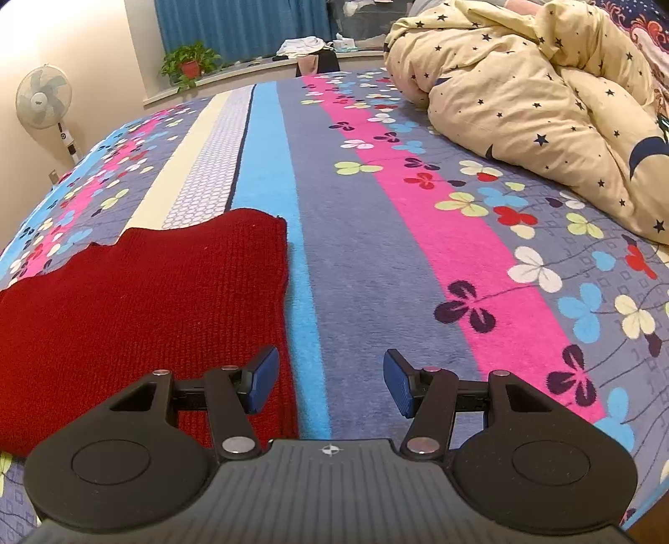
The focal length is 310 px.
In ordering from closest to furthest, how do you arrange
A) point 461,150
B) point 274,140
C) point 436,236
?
1. point 436,236
2. point 461,150
3. point 274,140

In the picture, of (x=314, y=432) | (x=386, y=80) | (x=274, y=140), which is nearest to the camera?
(x=314, y=432)

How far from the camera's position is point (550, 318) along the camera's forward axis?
0.252 meters

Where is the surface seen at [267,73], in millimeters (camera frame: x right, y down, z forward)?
(-402, -1296, 1634)

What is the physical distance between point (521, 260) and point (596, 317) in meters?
0.114

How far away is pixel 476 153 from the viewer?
0.521m

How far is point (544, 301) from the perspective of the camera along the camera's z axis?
268 millimetres

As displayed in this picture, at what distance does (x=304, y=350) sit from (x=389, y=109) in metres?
0.753

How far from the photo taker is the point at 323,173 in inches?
19.54

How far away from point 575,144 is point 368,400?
49.6 centimetres

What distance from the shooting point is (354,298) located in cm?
29.4

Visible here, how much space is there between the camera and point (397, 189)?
0.440 m

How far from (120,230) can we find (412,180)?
0.494 metres

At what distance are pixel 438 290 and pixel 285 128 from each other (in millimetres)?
601

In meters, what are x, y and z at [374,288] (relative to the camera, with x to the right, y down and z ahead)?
(0.042, 0.009, 0.301)

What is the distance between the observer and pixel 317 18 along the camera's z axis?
180.1cm

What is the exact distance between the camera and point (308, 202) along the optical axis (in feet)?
1.397

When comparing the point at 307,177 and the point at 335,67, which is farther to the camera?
the point at 335,67

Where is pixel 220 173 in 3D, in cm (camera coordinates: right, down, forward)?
(-20.9, -20.0, 54.1)

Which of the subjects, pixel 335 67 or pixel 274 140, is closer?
pixel 274 140

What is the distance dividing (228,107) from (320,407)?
1.118 metres

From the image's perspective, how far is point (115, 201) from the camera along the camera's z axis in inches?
21.45

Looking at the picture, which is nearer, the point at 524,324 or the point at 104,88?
the point at 524,324
